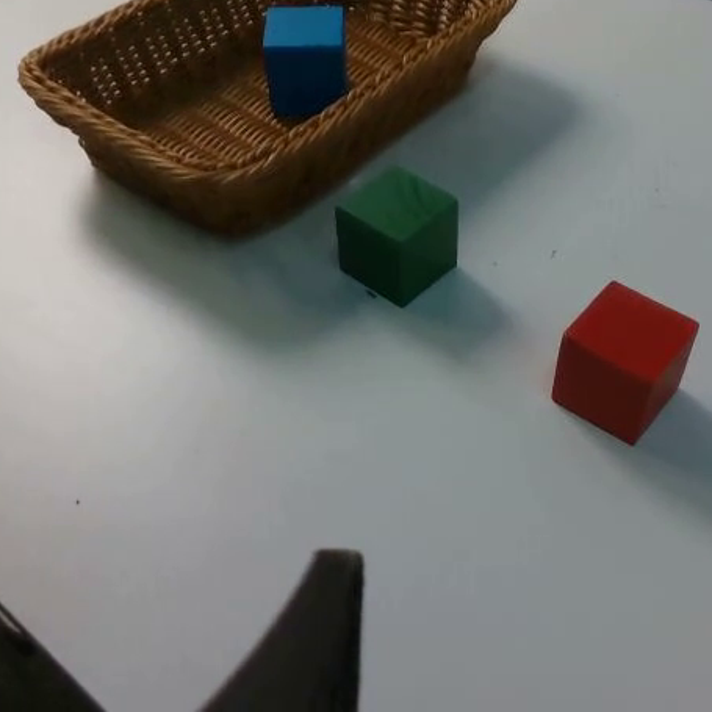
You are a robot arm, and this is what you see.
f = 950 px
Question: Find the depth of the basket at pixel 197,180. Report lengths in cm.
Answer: Roughly 50.7cm from the viewpoint.

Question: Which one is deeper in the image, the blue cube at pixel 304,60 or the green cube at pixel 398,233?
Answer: Probably the blue cube.

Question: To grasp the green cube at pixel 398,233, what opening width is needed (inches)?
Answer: Around 3.1in across.

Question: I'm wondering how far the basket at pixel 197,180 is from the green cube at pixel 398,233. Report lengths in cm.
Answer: It comes to 11.0cm.

